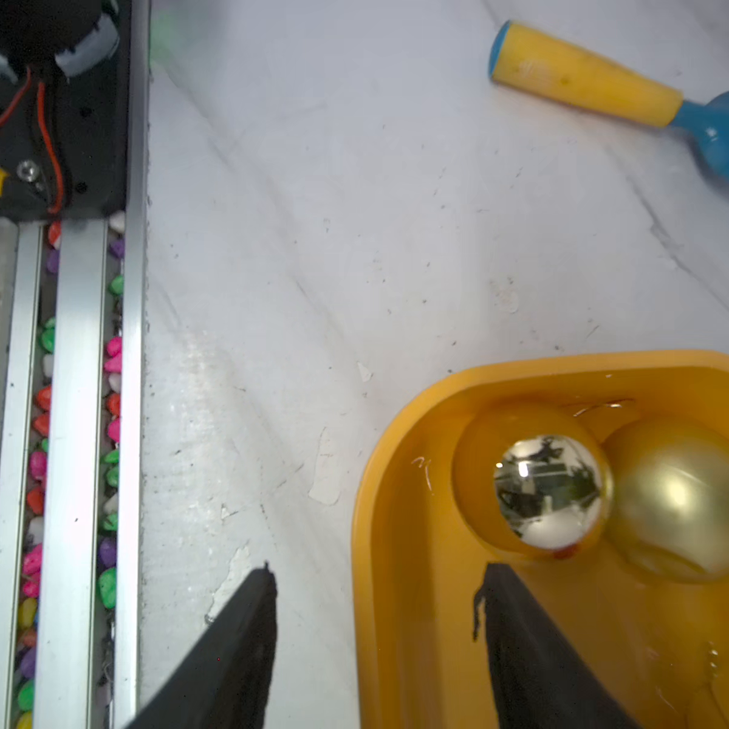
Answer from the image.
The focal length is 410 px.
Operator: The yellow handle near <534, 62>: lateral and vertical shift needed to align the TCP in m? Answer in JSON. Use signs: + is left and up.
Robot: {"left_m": -0.082, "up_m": 0.122}
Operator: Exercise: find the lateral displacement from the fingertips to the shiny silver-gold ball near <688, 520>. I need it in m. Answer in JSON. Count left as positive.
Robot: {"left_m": -0.108}
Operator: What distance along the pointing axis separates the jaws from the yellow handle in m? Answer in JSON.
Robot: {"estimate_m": 0.196}
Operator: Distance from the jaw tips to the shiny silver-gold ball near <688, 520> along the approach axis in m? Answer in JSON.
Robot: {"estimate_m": 0.042}
